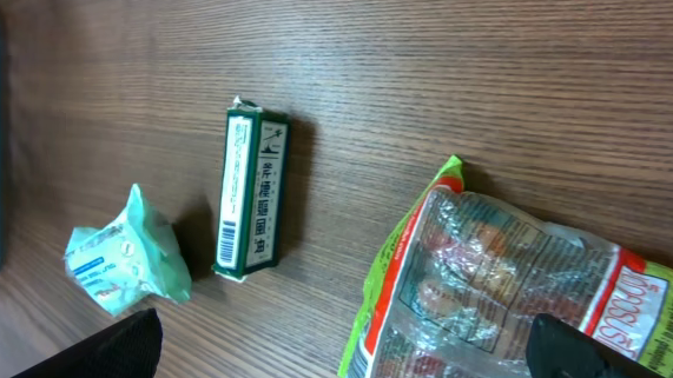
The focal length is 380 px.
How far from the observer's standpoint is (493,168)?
16.9cm

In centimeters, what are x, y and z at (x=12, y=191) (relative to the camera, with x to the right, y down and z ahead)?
(-38.1, 0.3, 45.3)

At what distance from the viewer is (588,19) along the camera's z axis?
0.148m

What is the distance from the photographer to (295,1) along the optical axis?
22.3cm

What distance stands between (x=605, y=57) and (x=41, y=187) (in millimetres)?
498

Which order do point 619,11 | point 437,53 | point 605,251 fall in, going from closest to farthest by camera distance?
point 605,251
point 619,11
point 437,53

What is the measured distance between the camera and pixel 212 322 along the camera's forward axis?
0.900 ft

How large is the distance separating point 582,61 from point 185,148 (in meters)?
0.248

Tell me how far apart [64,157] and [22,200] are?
114mm

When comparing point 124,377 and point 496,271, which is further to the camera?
point 496,271

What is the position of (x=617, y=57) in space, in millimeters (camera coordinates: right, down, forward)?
(108, -51, 144)

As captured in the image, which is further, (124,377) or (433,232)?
(433,232)

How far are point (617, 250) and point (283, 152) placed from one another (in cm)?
16.6

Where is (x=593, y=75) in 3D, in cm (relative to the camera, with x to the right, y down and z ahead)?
(10.2, -4.5, 14.8)

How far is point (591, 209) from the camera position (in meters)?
0.150

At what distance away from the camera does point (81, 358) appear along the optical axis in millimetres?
69

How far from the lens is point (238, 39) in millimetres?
248

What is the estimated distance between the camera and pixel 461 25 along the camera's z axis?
174mm

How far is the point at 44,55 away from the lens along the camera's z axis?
39.4cm

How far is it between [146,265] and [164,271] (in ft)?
0.037

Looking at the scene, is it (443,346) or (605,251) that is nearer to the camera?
(605,251)

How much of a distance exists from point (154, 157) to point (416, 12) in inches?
8.79

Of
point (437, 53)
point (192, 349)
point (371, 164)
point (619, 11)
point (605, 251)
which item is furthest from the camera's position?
point (192, 349)
